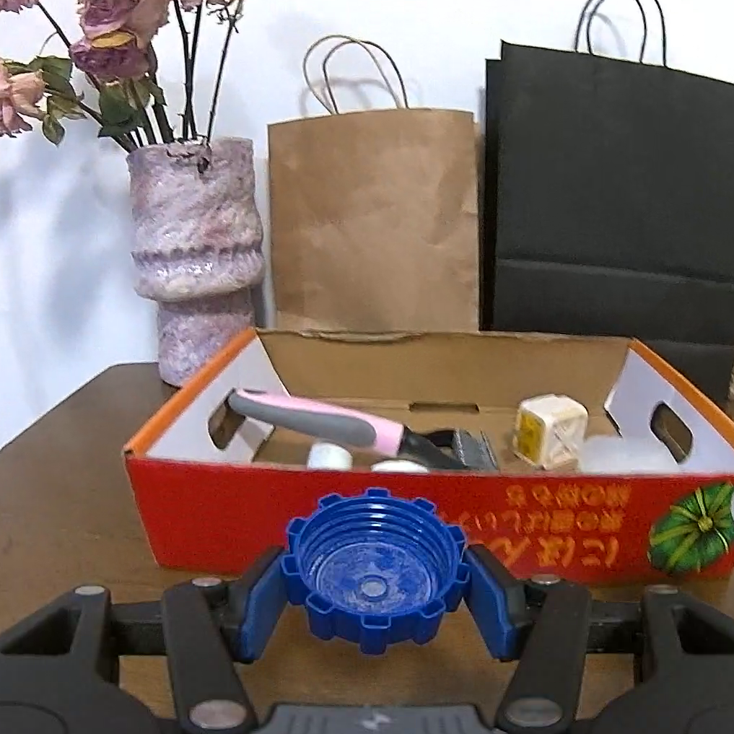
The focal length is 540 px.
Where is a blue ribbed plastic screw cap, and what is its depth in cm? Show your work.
Position in the image: (374, 569)
Endpoints: (286, 584), (461, 558)
Span in pixels = sqrt((461 - 286)^2 + (584 - 558)^2) = 177 px
Physical span ≈ 4.7 cm
Distance from the camera = focal length * physical span / span in pixels = 540 * 4.7 / 177 = 14.3 cm
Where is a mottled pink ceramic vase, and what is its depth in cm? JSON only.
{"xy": [198, 237], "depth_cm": 43.5}
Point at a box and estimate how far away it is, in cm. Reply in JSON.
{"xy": [219, 482], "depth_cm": 23.7}
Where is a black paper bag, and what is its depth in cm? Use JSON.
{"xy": [623, 169], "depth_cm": 39.3}
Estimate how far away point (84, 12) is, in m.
0.27
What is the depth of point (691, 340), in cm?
44.2
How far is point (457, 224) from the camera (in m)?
0.47
